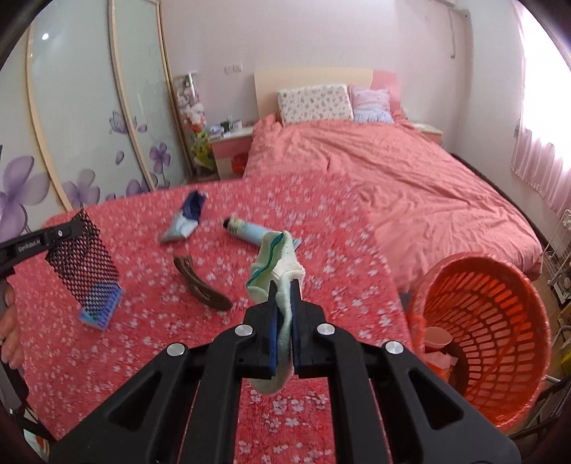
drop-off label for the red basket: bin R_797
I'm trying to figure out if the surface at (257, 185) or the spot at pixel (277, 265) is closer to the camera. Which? the spot at pixel (277, 265)
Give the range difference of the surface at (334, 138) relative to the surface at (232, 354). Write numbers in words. fifty-four inches
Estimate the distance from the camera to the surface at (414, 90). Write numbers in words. seventy-one inches
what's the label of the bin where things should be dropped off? bin R_797
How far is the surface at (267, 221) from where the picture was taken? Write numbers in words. thirteen inches
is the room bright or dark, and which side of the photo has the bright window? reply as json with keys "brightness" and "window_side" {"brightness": "bright", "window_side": "right"}
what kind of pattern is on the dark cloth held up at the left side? it's covered in small light polka dots.
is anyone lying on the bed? no, nobody's on it
